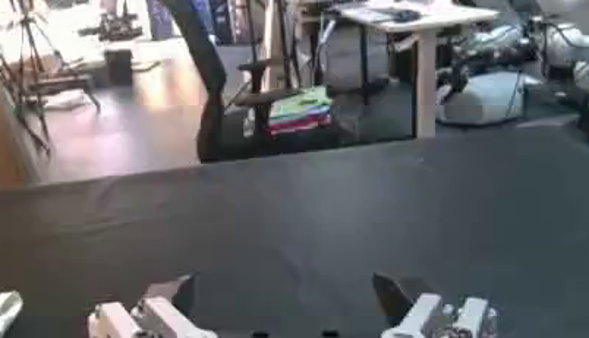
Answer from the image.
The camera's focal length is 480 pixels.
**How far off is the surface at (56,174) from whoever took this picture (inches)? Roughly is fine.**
114 inches

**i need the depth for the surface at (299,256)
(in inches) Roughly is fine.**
18 inches

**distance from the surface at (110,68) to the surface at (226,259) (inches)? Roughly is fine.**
197 inches

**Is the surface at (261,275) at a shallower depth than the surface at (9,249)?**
yes

